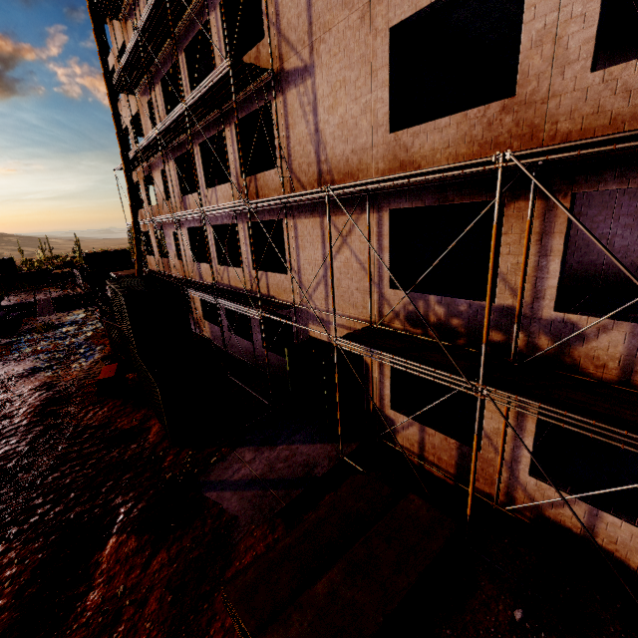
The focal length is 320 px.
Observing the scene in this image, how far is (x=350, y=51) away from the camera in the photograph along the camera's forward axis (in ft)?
27.5

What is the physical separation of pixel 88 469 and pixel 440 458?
1163 cm

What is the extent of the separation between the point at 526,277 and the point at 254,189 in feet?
35.4

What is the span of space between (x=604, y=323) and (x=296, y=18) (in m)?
11.4

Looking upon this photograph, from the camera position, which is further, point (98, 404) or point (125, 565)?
point (98, 404)

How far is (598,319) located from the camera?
581 centimetres

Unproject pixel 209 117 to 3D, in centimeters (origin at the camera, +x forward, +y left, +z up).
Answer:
(1429, 489, 904)

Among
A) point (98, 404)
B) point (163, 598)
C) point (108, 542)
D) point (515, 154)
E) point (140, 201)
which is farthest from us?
point (140, 201)

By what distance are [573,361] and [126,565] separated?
36.0 ft

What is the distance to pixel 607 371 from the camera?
589 cm

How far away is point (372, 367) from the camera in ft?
33.6

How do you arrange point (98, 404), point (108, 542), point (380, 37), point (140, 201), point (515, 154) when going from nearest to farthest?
point (515, 154), point (380, 37), point (108, 542), point (98, 404), point (140, 201)

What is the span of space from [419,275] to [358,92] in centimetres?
565

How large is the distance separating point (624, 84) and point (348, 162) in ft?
19.4

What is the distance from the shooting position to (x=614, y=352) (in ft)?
18.9

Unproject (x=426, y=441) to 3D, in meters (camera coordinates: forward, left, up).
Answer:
(9.59, -3.22, -3.67)

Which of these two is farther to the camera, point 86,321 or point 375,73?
point 86,321

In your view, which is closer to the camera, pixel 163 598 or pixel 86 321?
pixel 163 598

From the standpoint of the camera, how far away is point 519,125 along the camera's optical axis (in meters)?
6.00

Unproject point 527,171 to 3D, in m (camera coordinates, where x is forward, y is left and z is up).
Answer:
(4.61, -3.02, 2.12)

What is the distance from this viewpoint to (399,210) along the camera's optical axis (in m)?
9.53

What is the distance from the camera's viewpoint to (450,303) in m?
7.94

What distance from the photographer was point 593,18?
497 centimetres
